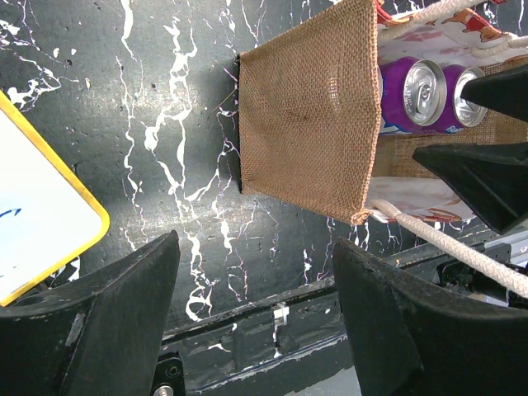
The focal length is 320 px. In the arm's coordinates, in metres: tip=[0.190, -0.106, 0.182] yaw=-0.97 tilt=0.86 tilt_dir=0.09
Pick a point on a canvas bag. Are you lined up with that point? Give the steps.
Canvas bag: pixel (310, 119)
Where the gripper would land if it went straight down: (167, 197)
Error right in the picture ≈ 0.078 m
Error up in the picture ≈ 0.064 m
Picture right, in the arm's axes = (cos(yaw), sin(yaw)) = (cos(-0.97), sin(-0.97)) = (0.565, -0.825)
Picture up, in the arm's axes = (-sin(yaw), cos(yaw)) = (0.825, 0.565)
Move = error right · picture right + error up · picture up = 0.078 · (0.565, -0.825) + 0.064 · (0.825, 0.565) = (0.097, -0.028) m
Target = tip + move = (0.190, -0.106) + (0.097, -0.028) = (0.287, -0.134) m
Length of the move = √(0.097² + (-0.028)²) = 0.101 m
Lined up (within 0.02 m)? 0.101 ≥ 0.02, so no
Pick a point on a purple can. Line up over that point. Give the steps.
Purple can: pixel (460, 115)
Where the gripper would land if it went straight down: (167, 197)
Error right in the picture ≈ 0.236 m
Error up in the picture ≈ 0.074 m
Picture right, in the arm's axes = (cos(yaw), sin(yaw)) = (cos(-0.97), sin(-0.97)) = (0.565, -0.825)
Picture up, in the arm's axes = (-sin(yaw), cos(yaw)) = (0.825, 0.565)
Move = error right · picture right + error up · picture up = 0.236 · (0.565, -0.825) + 0.074 · (0.825, 0.565) = (0.194, -0.153) m
Target = tip + move = (0.190, -0.106) + (0.194, -0.153) = (0.384, -0.259) m
Length of the move = √(0.194² + (-0.153)²) = 0.247 m
Lined up before the move (within 0.02 m)? 0.247 ≥ 0.02, so no
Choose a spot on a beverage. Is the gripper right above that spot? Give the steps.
Beverage: pixel (415, 90)
Where the gripper would land if it went straight down: (167, 197)
Error right in the picture ≈ 0.175 m
Error up in the picture ≈ 0.091 m
Picture right, in the arm's axes = (cos(yaw), sin(yaw)) = (cos(-0.97), sin(-0.97)) = (0.565, -0.825)
Picture up, in the arm's axes = (-sin(yaw), cos(yaw)) = (0.825, 0.565)
Move = error right · picture right + error up · picture up = 0.175 · (0.565, -0.825) + 0.091 · (0.825, 0.565) = (0.174, -0.093) m
Target = tip + move = (0.190, -0.106) + (0.174, -0.093) = (0.364, -0.199) m
Length of the move = √(0.174² + (-0.093)²) = 0.197 m
Lined up (within 0.02 m)? 0.197 ≥ 0.02, so no
